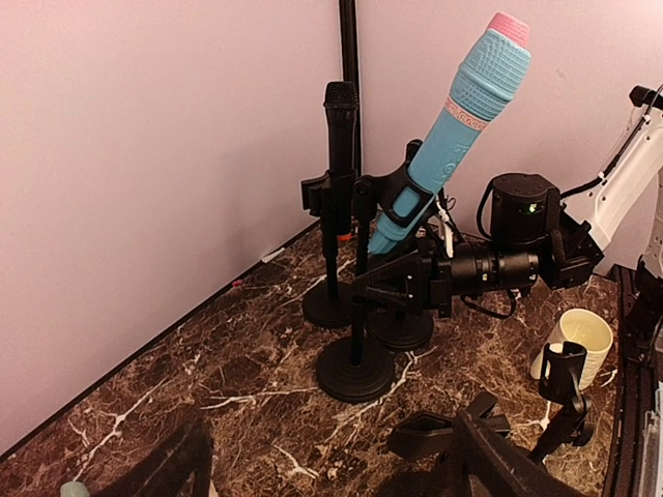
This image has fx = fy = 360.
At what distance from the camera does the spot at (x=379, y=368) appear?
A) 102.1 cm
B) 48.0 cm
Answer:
B
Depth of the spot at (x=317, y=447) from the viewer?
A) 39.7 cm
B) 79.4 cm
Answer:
A
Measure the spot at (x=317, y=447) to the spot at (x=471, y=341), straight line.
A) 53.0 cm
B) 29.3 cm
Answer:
B
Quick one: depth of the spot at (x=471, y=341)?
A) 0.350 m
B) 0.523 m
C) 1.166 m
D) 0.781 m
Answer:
B
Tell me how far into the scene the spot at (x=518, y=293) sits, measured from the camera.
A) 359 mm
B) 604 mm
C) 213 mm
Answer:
B
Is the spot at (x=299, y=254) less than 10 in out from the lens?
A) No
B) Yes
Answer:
A
